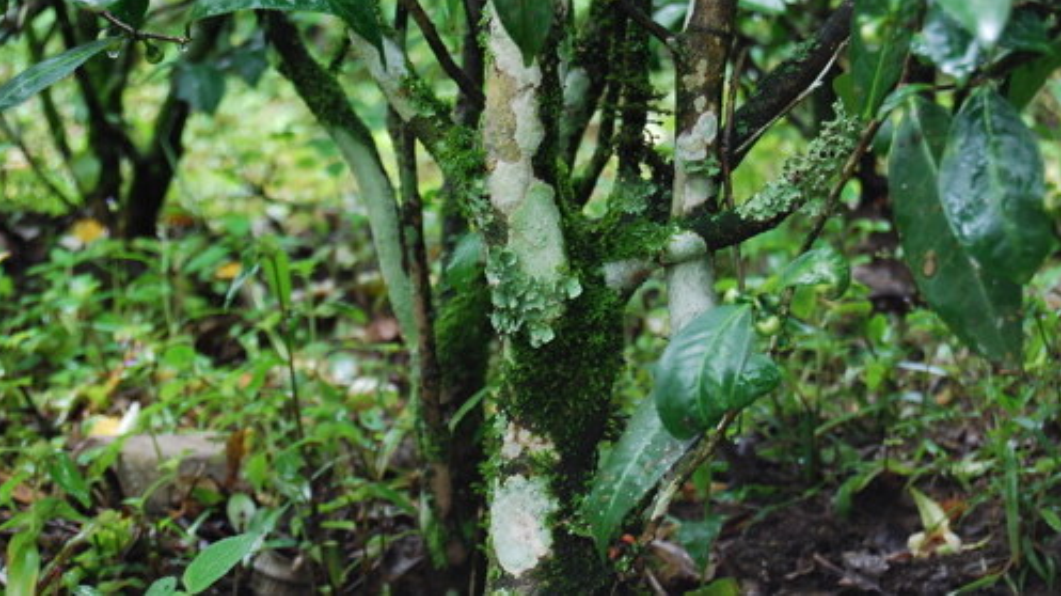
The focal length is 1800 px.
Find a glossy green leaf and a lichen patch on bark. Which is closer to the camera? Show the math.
Glossy green leaf: pixel (940, 246), depth ≈ 74.6 cm
Lichen patch on bark: pixel (521, 522), depth ≈ 92.2 cm
Depths: 74.6 < 92.2
Closer to the camera: glossy green leaf
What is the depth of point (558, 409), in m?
0.931
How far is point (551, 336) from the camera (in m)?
0.897
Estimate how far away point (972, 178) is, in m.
0.714
